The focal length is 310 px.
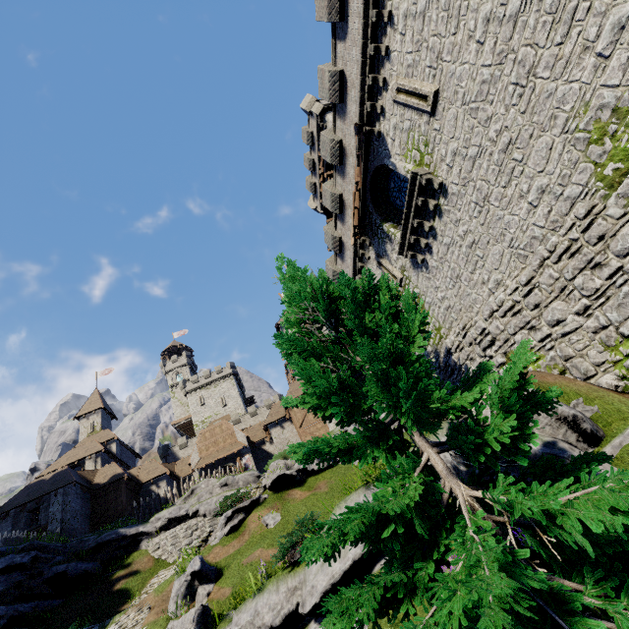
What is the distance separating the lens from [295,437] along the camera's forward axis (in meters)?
36.6

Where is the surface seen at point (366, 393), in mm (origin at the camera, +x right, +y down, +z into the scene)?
(749, 1148, 4562)

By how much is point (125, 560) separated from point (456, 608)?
28.6 metres

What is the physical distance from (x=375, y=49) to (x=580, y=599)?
650 inches

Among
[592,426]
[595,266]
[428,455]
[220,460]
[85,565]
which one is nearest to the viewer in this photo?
[428,455]

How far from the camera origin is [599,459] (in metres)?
4.22

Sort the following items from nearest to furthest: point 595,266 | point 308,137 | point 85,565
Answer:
1. point 595,266
2. point 85,565
3. point 308,137

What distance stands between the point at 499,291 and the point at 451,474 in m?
9.46

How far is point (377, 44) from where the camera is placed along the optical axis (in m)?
12.6

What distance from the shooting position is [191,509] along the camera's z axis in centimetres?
2470

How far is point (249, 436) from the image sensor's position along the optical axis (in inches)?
1473

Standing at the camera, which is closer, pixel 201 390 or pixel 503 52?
pixel 503 52

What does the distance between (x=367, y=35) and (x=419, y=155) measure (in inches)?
207

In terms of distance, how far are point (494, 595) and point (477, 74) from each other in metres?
12.5

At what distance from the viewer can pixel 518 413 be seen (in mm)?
3762

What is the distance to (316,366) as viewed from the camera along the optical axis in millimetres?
4395

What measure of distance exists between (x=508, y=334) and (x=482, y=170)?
575 centimetres

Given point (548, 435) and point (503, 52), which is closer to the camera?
point (548, 435)

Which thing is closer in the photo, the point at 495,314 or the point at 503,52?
the point at 503,52

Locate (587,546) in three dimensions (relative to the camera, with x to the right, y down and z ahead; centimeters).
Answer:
(225, 191, 259)

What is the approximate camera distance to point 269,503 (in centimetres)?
1925

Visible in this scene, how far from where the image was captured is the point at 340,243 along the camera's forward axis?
70.8ft

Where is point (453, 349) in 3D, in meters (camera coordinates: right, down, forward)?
(6.46, 1.62, 14.62)
